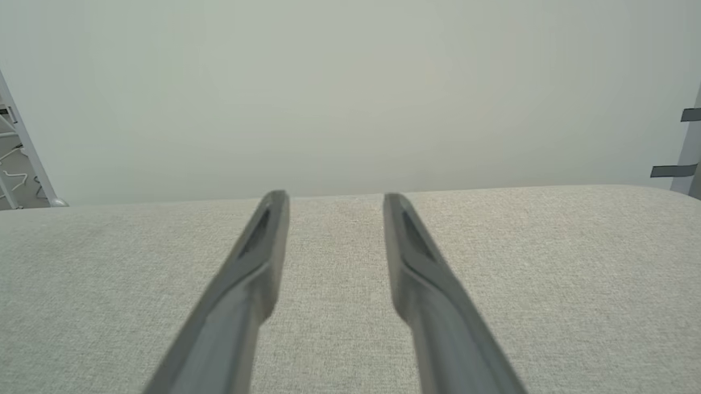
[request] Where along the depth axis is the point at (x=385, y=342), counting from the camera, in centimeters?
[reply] 28.1
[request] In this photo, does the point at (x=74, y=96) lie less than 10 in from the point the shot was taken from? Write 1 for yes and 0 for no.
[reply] 0
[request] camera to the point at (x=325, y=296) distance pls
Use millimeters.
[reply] 321
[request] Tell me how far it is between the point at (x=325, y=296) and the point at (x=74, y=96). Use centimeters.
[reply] 67.3
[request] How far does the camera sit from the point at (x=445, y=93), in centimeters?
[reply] 61.5
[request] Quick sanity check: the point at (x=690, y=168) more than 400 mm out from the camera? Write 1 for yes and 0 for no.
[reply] 1
